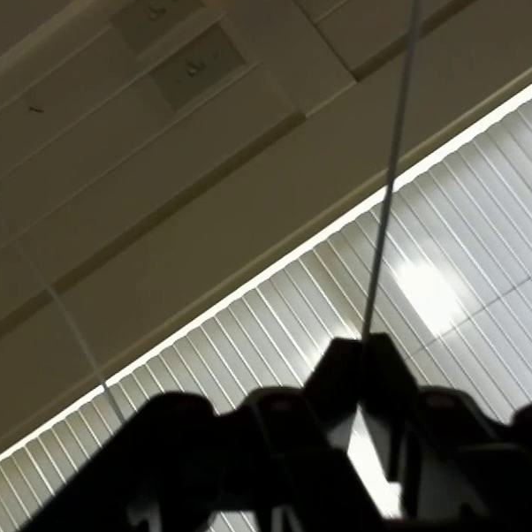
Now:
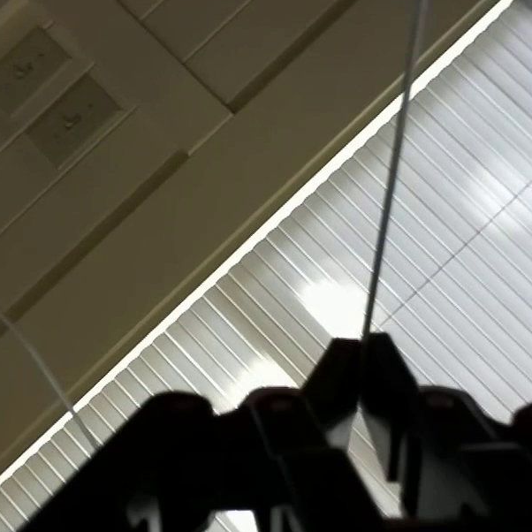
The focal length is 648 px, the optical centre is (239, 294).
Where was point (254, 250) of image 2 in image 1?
[356, 221]
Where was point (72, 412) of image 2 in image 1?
[156, 350]
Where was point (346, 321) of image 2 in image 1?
[437, 306]
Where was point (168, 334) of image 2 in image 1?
[258, 290]
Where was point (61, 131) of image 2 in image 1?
[184, 77]
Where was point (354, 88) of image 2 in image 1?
[486, 71]
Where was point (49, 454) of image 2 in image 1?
[129, 386]
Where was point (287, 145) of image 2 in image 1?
[407, 120]
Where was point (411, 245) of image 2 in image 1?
[517, 239]
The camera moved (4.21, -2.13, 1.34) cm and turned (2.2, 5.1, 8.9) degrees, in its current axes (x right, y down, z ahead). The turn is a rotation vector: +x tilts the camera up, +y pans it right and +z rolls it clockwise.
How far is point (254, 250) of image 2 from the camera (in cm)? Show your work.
Same point in image 1: (356, 221)
Lens distortion: small
With the camera's turn undone = (356, 221) rotated by (-2.2, -5.1, -8.9) degrees = (287, 234)
Disparity in x = 287 - 254 = 33 px
Pixels from centre = 287 - 239 = 48 px
Depth = (focal length * move right - pixels from centre * move ahead) / disparity = (648 * 4.21 - 48 * 1.34) / 33 = (2728.08 - 64.32) / 33 = 2663.76 / 33 = 80.7 cm
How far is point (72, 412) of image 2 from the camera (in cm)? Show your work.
Same point in image 1: (156, 350)
Lens distortion: small
With the camera's turn undone = (156, 350) rotated by (-2.2, -5.1, -8.9) degrees = (108, 393)
Disparity in x = 108 - 72 = 36 px
Pixels from centre = 108 - 239 = -131 px
Depth = (focal length * move right - pixels from centre * move ahead) / disparity = (648 * 4.21 - (-131) * 1.34) / 36 = (2728.08 - (-175.54)) / 36 = 2903.62 / 36 = 80.7 cm
